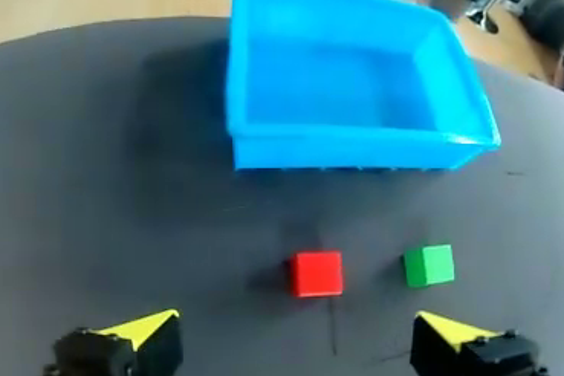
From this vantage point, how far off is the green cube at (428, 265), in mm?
It's about 231 mm away.

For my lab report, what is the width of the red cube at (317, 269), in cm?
3.4 cm wide.

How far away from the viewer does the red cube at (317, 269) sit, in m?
It's roughly 0.216 m from the lens.

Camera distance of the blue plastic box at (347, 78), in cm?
Its depth is about 30.8 cm.

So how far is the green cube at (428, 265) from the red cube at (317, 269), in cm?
Somewhere around 9.0 cm.

